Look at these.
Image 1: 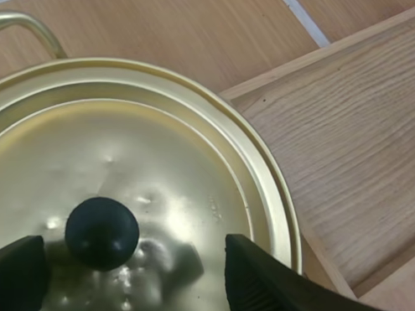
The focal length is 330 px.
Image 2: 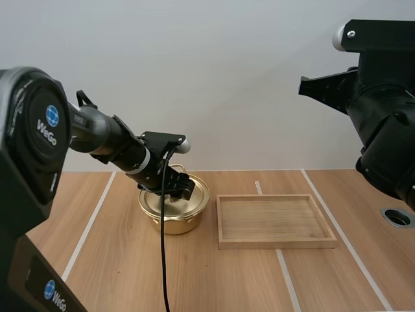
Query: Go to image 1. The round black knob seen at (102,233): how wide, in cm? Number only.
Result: 2.5
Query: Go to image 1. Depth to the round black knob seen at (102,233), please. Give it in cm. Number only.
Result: 10.7
